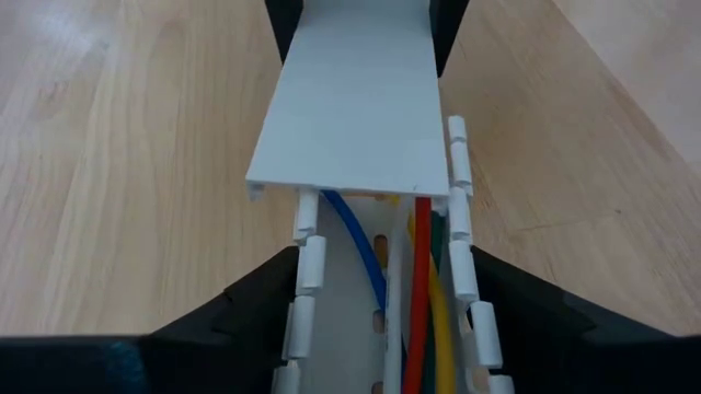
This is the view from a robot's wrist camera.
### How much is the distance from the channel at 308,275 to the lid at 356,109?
around 5.0 centimetres

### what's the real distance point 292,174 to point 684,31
around 24.3 centimetres

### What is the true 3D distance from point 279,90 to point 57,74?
around 16.3 centimetres

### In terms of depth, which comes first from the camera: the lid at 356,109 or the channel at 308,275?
the channel

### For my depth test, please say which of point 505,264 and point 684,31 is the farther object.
point 684,31

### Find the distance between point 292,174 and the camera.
around 9.2 centimetres

